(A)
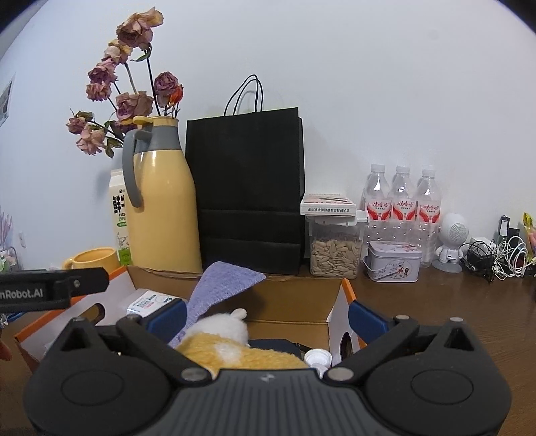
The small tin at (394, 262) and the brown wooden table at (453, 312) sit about 6 inches from each other.
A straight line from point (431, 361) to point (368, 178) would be 21 inches long.
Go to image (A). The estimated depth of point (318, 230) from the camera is 18 inches.
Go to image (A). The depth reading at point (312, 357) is 9 inches.
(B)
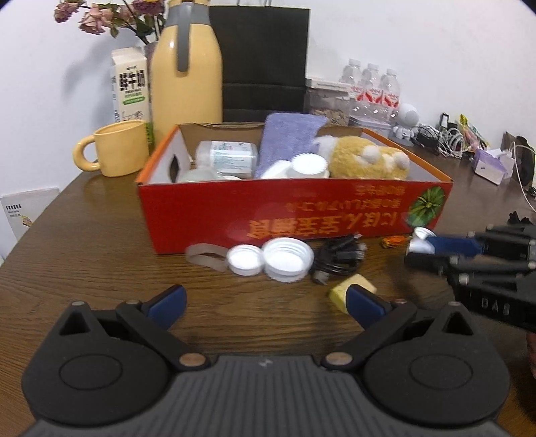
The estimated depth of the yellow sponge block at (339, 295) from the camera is 7 inches.
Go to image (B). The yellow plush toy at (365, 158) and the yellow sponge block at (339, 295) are 5 inches apart.
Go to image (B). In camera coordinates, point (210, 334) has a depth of 6 inches.
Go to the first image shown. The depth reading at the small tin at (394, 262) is 17 inches.
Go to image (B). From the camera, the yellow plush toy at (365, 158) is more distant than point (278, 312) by 2 inches.
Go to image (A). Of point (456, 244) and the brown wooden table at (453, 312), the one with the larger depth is point (456, 244).
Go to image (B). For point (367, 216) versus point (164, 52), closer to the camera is point (367, 216).
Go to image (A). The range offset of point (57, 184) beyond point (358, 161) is 9 inches.
